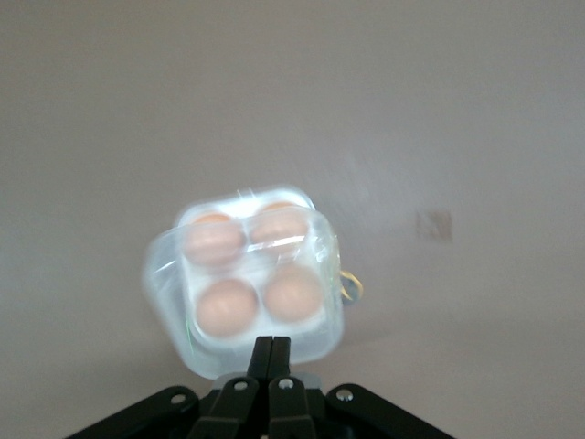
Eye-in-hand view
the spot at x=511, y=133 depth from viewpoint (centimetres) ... 29
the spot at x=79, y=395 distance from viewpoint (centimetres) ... 26
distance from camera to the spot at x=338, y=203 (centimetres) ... 28
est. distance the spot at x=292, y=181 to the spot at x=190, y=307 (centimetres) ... 12
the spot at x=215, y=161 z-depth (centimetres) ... 28
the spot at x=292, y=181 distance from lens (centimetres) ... 28
